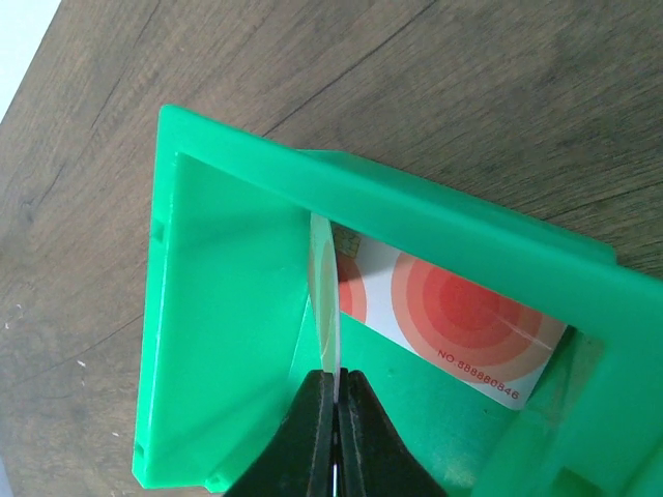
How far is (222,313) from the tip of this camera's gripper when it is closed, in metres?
0.062

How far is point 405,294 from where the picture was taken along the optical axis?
0.454 ft

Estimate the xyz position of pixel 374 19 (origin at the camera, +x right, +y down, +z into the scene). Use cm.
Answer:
(1.7, -8.6, 15.0)

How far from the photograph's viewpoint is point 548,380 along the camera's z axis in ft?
0.376

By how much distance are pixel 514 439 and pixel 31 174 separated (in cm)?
41.5

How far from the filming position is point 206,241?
12.3cm

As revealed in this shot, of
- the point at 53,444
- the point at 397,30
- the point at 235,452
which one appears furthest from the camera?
the point at 53,444

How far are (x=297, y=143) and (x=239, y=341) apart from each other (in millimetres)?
89

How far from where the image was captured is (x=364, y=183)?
0.082m

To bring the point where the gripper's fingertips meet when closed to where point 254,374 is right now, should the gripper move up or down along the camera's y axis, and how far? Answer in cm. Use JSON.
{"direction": "down", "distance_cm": 2.0}

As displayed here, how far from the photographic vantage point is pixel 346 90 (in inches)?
6.39

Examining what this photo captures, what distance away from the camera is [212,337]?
0.143 meters

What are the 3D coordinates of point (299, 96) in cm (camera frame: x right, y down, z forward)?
(-1.3, -6.6, 17.6)

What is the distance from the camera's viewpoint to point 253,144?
93mm

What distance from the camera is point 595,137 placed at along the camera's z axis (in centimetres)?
11.8

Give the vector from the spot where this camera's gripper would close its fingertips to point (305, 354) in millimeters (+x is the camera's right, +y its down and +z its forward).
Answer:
(-13, 16, 95)

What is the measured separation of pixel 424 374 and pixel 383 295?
0.132 ft

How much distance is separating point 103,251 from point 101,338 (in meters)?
0.079

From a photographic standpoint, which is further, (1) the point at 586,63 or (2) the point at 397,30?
(2) the point at 397,30

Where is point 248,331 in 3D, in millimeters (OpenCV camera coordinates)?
(-32, 33, 158)

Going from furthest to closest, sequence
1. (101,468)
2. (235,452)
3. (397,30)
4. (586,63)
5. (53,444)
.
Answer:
1. (53,444)
2. (101,468)
3. (235,452)
4. (397,30)
5. (586,63)

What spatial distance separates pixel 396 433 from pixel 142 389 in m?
0.106

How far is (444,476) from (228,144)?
0.151 meters

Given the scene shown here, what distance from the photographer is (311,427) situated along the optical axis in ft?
0.215

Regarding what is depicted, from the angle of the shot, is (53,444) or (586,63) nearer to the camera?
(586,63)

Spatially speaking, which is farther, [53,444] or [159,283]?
[53,444]

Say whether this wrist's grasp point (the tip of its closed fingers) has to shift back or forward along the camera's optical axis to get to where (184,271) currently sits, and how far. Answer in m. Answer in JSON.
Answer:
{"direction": "forward", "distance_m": 0.027}
